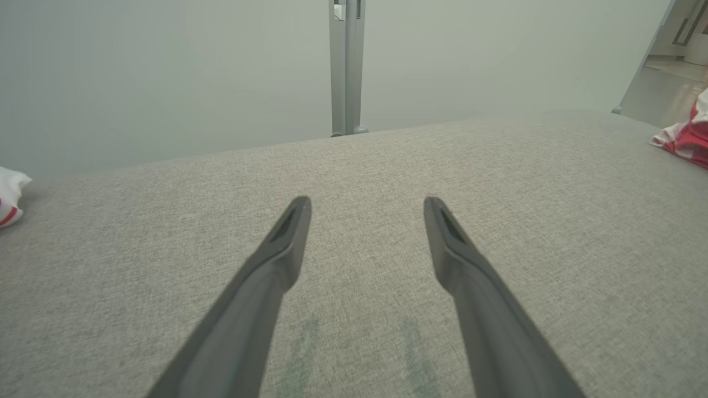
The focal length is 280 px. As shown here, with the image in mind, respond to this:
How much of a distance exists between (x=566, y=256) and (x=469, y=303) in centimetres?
14.6

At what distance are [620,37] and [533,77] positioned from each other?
0.310 m

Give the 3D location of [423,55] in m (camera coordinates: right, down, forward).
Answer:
(0.145, -0.300, 0.574)

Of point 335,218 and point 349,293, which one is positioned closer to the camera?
point 349,293

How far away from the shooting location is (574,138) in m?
0.329

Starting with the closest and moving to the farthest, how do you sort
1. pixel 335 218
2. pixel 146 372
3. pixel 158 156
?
pixel 146 372, pixel 335 218, pixel 158 156

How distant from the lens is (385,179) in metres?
0.244

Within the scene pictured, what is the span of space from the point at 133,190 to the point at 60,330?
0.382 feet

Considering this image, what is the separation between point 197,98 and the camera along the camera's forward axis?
464 mm

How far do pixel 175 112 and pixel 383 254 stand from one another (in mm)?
461

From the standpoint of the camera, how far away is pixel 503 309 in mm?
67

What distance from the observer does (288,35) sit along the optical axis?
1.520 ft

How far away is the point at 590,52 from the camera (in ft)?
2.421

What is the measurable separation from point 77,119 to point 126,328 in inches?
18.03

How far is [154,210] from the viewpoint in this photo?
200 mm

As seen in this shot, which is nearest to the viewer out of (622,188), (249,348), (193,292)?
(249,348)

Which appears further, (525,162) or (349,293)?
(525,162)

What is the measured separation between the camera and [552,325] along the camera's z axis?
139 millimetres

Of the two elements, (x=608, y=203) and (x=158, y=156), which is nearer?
(x=608, y=203)

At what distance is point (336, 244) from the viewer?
0.604 ft

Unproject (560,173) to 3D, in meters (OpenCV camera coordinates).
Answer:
(0.194, -0.024, 0.257)

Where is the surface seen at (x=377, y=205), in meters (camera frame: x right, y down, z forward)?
(0.018, 0.005, 0.217)

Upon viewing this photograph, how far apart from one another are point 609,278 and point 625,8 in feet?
3.121
